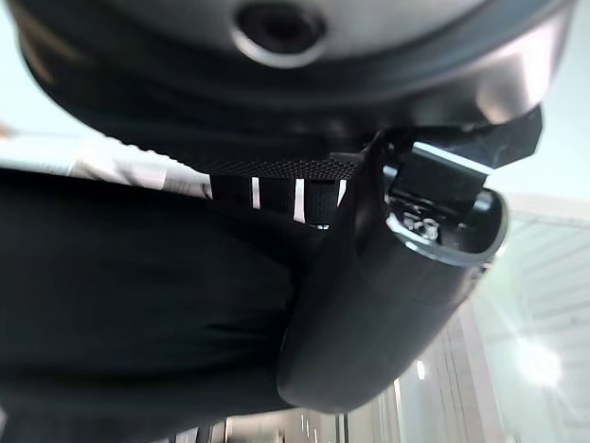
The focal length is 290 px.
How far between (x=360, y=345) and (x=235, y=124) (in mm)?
69

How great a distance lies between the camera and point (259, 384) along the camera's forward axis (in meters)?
0.102

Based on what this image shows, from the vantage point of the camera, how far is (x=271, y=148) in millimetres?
75

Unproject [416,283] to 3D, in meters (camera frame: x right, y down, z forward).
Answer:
(0.029, 0.015, 0.066)

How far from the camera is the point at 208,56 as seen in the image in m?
0.052

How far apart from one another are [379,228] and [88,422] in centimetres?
15.2

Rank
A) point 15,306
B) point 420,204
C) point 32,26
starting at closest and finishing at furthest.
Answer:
point 32,26, point 420,204, point 15,306

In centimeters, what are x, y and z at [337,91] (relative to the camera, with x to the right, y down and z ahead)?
(0.8, -2.4, 5.4)

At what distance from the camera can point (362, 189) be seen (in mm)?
72

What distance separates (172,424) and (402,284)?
0.117m

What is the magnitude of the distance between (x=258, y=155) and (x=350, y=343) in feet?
0.200

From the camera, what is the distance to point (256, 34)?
48 millimetres

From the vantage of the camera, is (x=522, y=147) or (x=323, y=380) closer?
(x=522, y=147)

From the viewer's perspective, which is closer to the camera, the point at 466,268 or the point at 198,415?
the point at 466,268

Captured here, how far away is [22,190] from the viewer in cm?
11.3

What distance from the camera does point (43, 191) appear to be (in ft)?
0.382

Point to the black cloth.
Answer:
(126, 297)

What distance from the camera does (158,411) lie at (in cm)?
12.0
